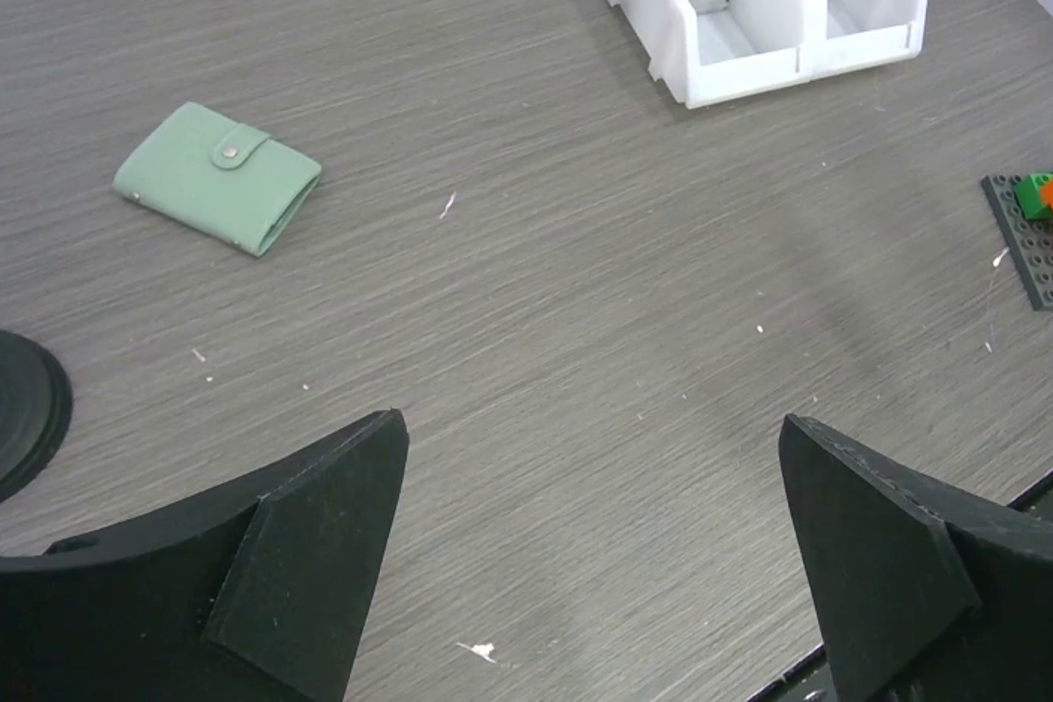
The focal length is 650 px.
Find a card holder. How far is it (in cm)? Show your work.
Pixel: (208, 171)
Endpoints: (144, 141), (295, 210)
Apparent span = √((295 − 144)² + (210 − 141)²) = 166 px
Real span ≈ 10.8 cm
Depth = focal length × real span ÷ apparent span = 650 × 10.8 ÷ 166 = 42.3 cm
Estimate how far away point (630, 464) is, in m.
0.41
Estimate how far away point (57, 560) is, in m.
0.06
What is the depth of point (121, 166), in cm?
41.2
